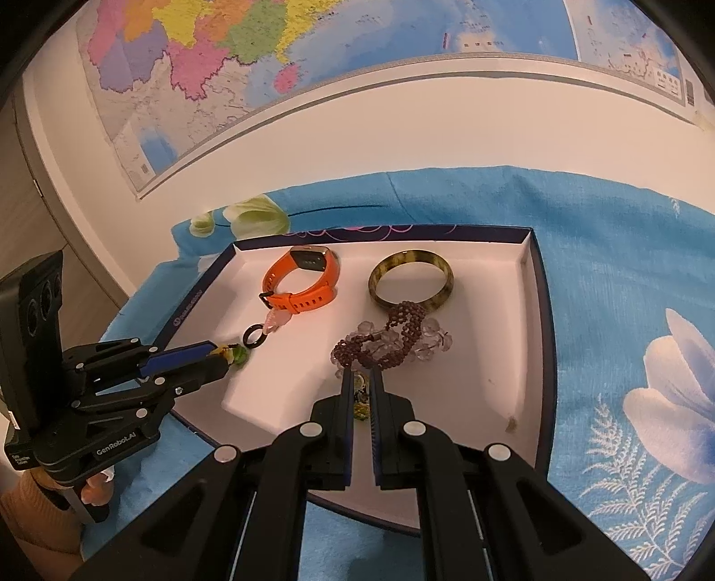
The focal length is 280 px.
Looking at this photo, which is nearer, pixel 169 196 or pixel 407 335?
pixel 407 335

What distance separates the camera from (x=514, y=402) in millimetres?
121

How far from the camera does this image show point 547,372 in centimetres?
10.4

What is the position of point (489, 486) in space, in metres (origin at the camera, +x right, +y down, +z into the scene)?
(0.036, 0.049, 0.057)

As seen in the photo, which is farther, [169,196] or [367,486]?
[169,196]

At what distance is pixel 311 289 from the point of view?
200 millimetres

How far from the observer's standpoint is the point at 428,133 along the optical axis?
0.690ft

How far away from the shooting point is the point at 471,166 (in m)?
0.218

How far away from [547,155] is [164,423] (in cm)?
41.2

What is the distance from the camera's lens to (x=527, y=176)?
189 millimetres

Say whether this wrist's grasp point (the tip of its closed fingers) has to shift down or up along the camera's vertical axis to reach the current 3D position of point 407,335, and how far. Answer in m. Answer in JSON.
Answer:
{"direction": "up", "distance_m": 0.023}

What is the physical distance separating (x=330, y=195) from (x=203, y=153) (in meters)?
0.225

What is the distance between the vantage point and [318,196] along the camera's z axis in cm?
28.9

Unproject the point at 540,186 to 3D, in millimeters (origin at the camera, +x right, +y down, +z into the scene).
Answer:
(159, -108, 185)

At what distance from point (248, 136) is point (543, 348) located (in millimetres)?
362

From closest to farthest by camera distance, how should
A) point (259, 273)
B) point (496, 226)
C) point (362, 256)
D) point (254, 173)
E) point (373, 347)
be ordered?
1. point (373, 347)
2. point (496, 226)
3. point (362, 256)
4. point (259, 273)
5. point (254, 173)

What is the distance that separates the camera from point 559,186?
0.177 metres

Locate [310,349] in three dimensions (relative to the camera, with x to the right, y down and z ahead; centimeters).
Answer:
(-3.3, 2.8, 18.5)

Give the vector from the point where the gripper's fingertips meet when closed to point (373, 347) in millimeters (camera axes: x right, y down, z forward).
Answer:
(7, -16, 16)

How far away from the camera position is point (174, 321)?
22.5 cm

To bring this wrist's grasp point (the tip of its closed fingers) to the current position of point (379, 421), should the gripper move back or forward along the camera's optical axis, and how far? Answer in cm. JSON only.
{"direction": "back", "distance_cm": 4.4}

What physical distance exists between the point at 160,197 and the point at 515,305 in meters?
0.614

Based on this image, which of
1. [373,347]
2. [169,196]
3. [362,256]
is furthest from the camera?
[169,196]

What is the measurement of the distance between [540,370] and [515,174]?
179 mm

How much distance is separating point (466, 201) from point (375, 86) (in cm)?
13.8

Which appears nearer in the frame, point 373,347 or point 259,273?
point 373,347

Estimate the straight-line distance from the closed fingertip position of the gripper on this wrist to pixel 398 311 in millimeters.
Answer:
46
